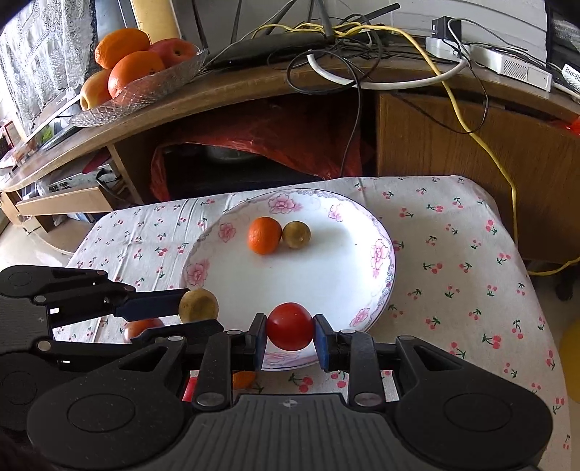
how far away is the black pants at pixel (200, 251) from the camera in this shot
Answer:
No black pants in view, so I can't say.
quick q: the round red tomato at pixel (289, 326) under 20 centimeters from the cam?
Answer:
Yes.
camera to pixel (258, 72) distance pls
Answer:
27.4 centimeters.
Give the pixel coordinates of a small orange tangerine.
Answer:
(264, 236)
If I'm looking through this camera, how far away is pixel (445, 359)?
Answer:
7.0 centimeters.
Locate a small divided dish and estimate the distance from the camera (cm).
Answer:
I don't see a small divided dish.
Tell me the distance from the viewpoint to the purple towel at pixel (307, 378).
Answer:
No purple towel in view, so I can't say.
